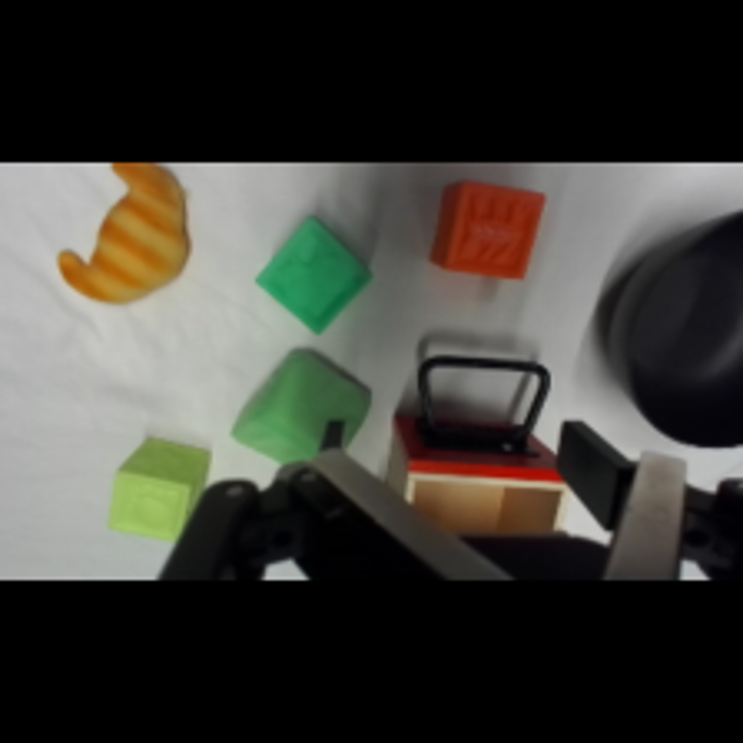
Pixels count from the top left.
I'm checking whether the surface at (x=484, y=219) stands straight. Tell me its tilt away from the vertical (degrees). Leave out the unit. 89
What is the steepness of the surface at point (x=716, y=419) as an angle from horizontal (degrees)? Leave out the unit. 79
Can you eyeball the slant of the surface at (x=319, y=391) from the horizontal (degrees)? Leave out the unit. 32
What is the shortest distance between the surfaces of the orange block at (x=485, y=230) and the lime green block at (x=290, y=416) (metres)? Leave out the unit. 0.11
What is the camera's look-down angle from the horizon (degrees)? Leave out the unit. 72
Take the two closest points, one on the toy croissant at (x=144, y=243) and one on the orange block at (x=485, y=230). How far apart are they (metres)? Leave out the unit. 0.18
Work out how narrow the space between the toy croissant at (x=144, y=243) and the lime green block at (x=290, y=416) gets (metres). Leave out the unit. 0.10
